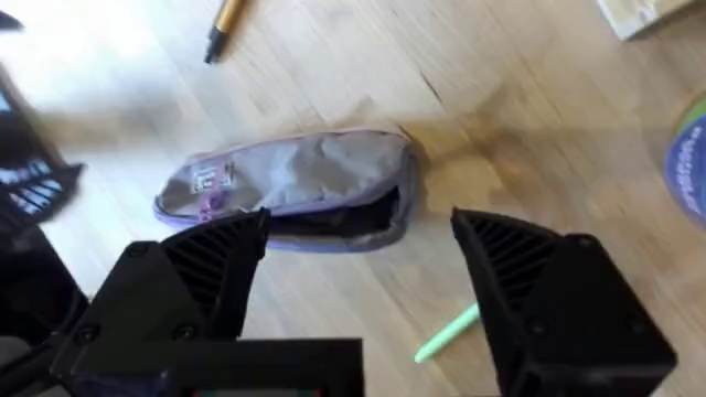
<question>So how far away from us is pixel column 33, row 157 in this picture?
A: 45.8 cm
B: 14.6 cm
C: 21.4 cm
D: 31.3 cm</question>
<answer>A</answer>
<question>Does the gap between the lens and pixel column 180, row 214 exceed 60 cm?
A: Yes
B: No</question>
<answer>B</answer>
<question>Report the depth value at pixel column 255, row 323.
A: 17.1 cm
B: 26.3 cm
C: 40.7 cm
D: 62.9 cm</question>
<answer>C</answer>
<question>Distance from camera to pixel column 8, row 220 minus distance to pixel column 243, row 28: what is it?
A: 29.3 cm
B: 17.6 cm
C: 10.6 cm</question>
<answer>C</answer>
